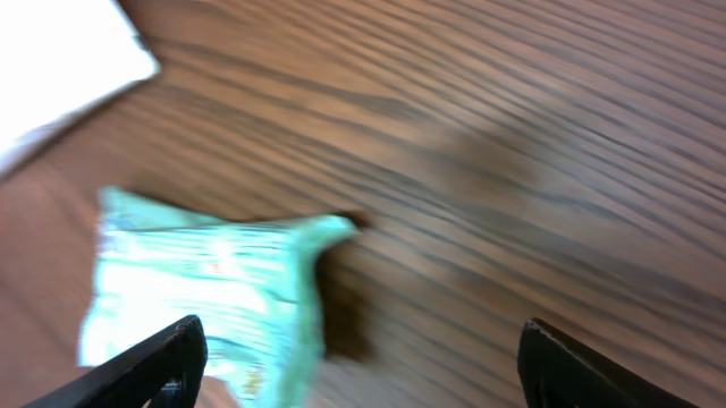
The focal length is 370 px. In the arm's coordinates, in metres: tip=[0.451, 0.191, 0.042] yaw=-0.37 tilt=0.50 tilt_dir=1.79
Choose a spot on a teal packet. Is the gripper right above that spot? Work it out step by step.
Teal packet: at (187, 264)
Where the gripper would land: (396, 292)
Offset right in the image ~ -0.079 m
Offset up in the image ~ 0.009 m
Image right, in the arm's axes = (cos(yaw), sin(yaw)) = (cos(-0.37), sin(-0.37)) = (0.932, -0.362)
Image up, in the arm's axes = (-sin(yaw), cos(yaw)) = (0.362, 0.932)
Move = offset right * image right + offset up * image up = -0.079 * (0.932, -0.362) + 0.009 * (0.362, 0.932) = (-0.070, 0.037) m
Goal = tip + move = (0.451, 0.191) + (-0.070, 0.037) = (0.381, 0.228) m
Distance to move = sqrt((-0.070)**2 + 0.037**2) = 0.079 m
Lined up (within 0.02 m)? 0.079 >= 0.02, so no
